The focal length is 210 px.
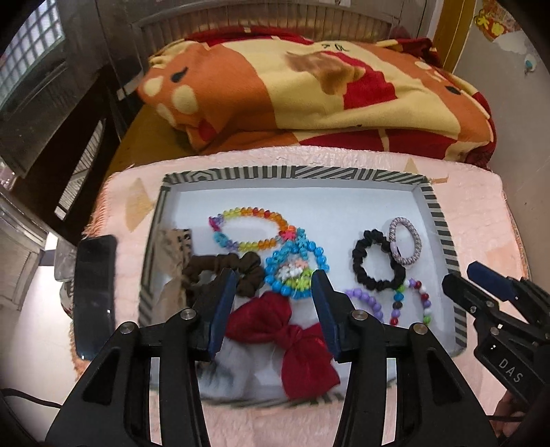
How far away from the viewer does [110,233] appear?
0.215 meters

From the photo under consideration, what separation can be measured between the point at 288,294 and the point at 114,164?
35.1 centimetres

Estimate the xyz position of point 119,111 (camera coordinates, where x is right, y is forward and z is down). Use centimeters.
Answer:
(-42.8, 41.3, -31.6)

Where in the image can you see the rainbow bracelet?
[248,227]

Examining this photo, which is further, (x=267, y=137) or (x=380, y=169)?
(x=267, y=137)

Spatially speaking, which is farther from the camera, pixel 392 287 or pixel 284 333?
pixel 392 287

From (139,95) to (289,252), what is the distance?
272 millimetres

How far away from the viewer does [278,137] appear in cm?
25.2

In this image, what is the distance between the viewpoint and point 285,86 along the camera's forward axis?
0.629 ft

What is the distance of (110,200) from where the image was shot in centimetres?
22.5

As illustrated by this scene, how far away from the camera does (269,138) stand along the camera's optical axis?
0.253 m

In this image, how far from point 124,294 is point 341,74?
0.365m

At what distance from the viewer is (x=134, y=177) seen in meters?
0.233

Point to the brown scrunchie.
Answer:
[241,272]

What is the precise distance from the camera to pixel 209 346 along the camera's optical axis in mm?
64

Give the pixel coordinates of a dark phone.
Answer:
(95, 292)

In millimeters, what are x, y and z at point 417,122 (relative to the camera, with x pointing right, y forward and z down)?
(197, 214, -140)

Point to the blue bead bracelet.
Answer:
[292,272]

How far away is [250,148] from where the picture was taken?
0.840 feet

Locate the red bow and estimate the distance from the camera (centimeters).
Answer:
(292, 330), 16.2 centimeters

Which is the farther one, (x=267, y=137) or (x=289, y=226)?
(x=267, y=137)

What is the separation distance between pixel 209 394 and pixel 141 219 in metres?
0.209
